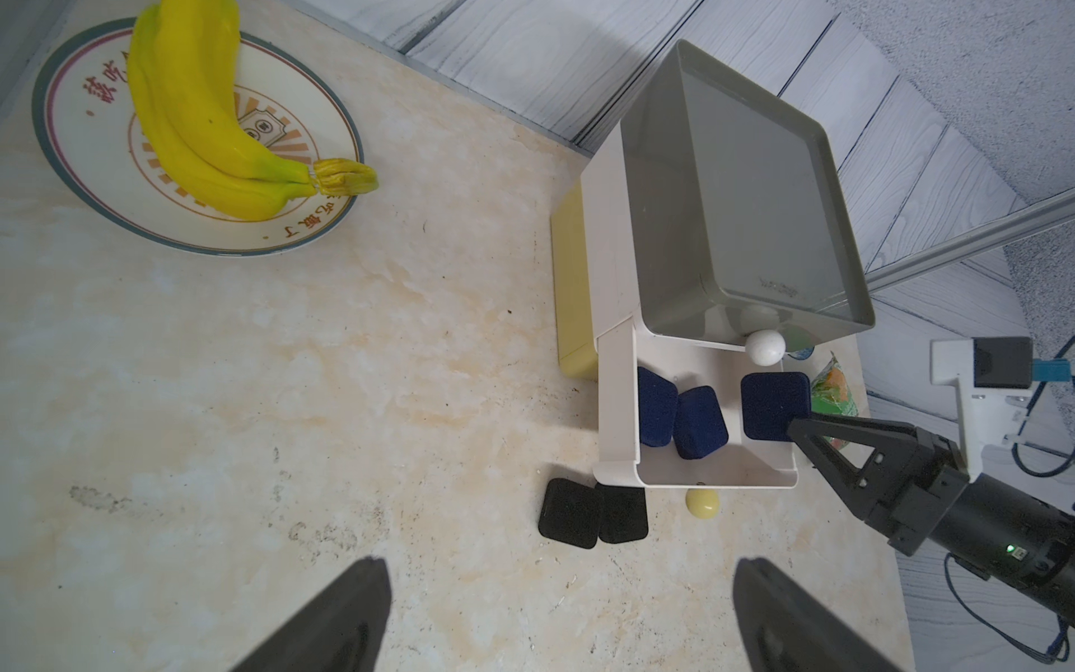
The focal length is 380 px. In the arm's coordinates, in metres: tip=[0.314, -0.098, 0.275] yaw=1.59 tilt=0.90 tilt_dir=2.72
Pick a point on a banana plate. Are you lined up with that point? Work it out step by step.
Banana plate: pixel (289, 110)
Spot straight below the gripper: (402, 510)
Offset right in the picture ≈ -0.135 m
Offset up in the picture ≈ 0.322 m
Picture right, in the arm's axes = (cos(yaw), sin(yaw)) = (cos(1.59), sin(1.59)) = (-0.019, 1.000)
Picture up, in the arm's axes = (-sin(yaw), cos(yaw)) = (-1.000, -0.019)
Move = offset right × picture right + offset up × picture up = -0.135 × (-0.019, 1.000) + 0.322 × (-1.000, -0.019) = (-0.319, -0.141) m
Target = tip + move = (0.314, -0.098) + (-0.319, -0.141) = (-0.005, -0.239) m
Distance to move = √((-0.319)² + (-0.141)²) = 0.349 m
Lined up (within 0.02 m)? 0.349 ≥ 0.02, so no
